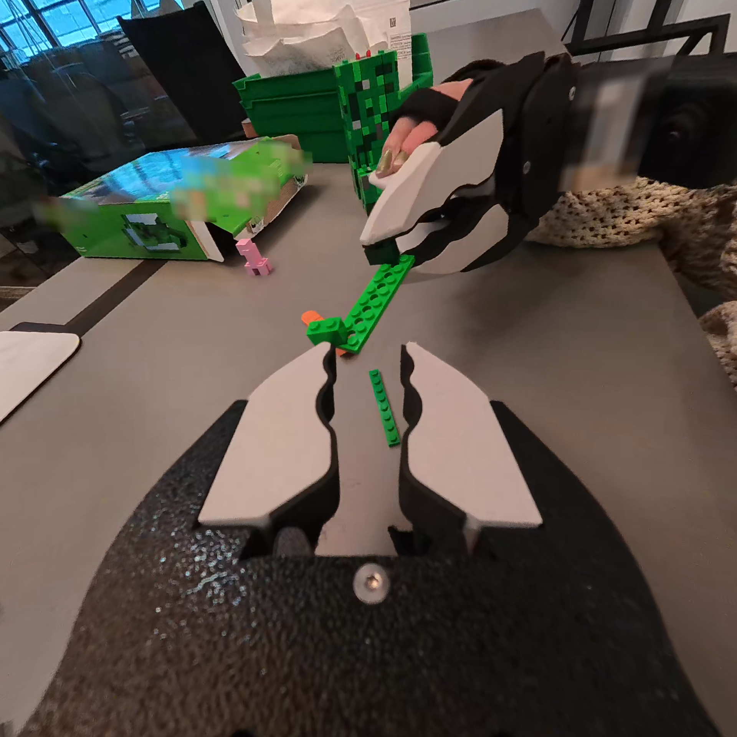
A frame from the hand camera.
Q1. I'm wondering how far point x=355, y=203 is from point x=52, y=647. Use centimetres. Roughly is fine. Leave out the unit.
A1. 50

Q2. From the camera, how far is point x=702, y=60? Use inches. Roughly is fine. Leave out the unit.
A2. 5

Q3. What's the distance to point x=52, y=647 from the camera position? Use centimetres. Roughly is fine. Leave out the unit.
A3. 16

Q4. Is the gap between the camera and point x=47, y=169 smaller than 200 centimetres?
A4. nope

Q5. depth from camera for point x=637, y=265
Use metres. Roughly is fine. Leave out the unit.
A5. 0.27

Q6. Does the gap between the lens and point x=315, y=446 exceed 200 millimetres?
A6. nope

